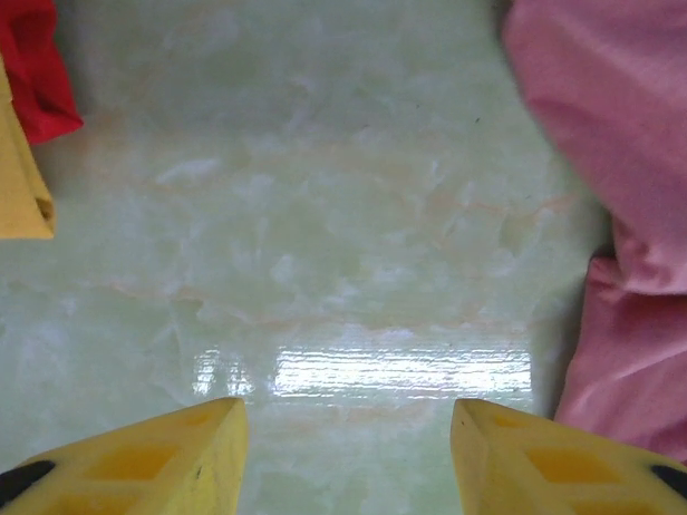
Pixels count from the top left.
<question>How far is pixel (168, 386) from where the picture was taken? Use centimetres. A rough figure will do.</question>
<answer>21 cm</answer>
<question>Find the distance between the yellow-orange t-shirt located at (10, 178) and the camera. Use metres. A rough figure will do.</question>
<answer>0.15 m</answer>
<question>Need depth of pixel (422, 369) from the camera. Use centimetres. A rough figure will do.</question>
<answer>22 cm</answer>
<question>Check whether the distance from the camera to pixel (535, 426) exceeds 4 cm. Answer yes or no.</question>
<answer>yes</answer>
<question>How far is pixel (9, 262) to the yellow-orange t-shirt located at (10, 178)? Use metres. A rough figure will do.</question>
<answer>0.06 m</answer>
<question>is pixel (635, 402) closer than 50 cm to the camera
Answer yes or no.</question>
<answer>yes</answer>
